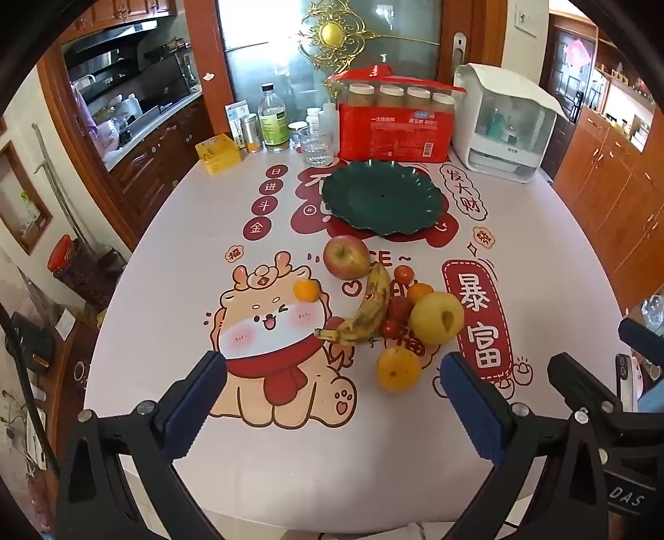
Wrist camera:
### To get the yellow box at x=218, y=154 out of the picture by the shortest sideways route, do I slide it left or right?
left

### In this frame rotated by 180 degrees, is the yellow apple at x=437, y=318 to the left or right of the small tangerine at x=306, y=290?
left

